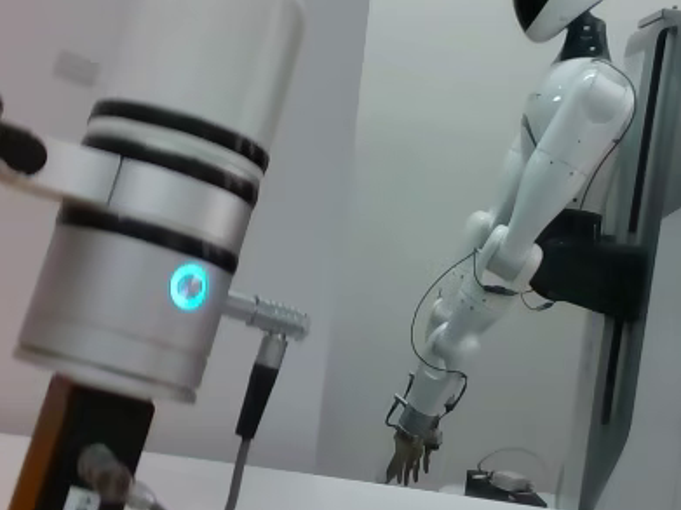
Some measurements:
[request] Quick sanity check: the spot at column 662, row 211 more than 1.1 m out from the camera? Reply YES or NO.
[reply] YES
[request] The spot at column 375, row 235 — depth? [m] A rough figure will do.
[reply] 2.6 m
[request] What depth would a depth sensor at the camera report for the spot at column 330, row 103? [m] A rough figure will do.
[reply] 0.8 m
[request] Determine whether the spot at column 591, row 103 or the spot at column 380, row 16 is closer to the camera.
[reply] the spot at column 591, row 103
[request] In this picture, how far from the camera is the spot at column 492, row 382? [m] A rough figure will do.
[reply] 2.6 m
